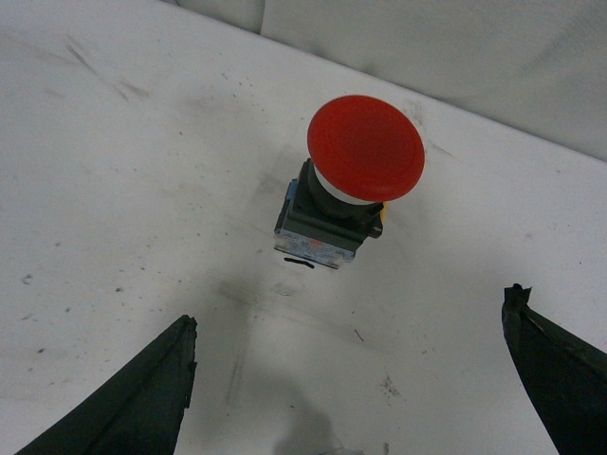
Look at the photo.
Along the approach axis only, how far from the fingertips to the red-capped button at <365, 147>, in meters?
0.036
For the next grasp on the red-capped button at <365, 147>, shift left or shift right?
right
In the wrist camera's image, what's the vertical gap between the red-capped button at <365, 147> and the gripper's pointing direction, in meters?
0.035 up
